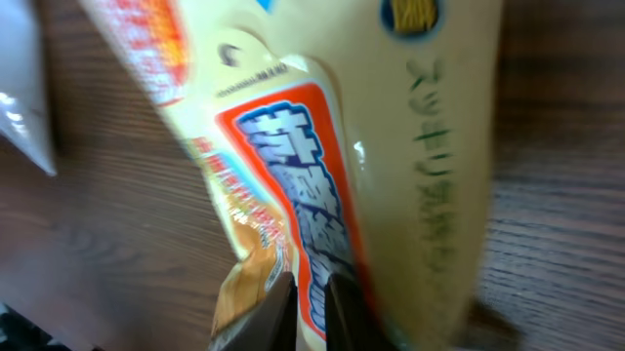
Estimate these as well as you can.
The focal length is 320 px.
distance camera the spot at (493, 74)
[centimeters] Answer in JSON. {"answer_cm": 8.5}
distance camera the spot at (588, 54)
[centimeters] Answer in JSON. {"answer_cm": 7.5}
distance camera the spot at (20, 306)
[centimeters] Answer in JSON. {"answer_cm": 48.3}
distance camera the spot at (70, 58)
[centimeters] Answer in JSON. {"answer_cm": 17.0}
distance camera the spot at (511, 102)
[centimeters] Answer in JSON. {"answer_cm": 8.6}
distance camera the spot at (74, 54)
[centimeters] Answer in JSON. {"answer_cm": 16.8}
